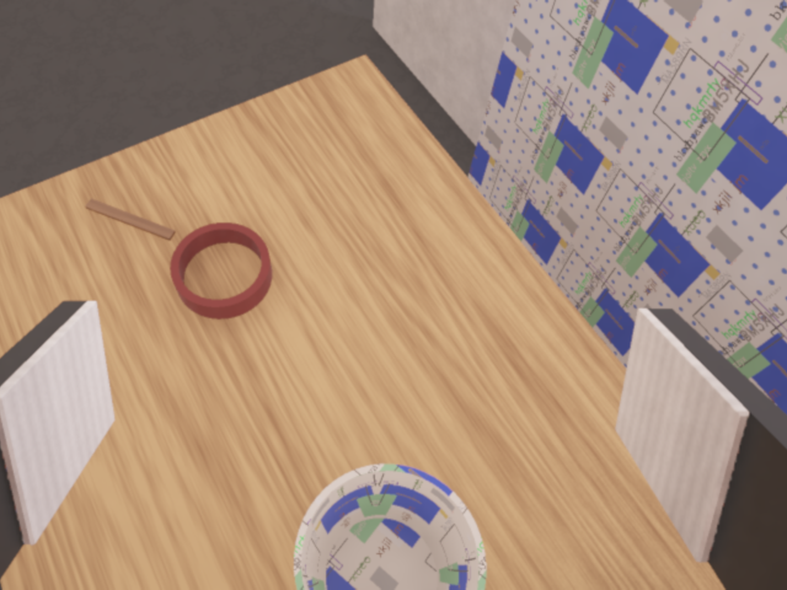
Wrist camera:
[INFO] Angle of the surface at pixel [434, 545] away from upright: 13 deg
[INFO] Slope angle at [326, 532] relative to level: 80 deg
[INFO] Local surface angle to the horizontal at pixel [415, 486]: 85 deg
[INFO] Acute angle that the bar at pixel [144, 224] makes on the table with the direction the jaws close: 22 deg
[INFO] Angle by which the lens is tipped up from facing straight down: 29 deg
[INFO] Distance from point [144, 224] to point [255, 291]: 14.8 centimeters
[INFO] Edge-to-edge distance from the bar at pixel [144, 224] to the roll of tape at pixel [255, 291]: 2.4 centimeters
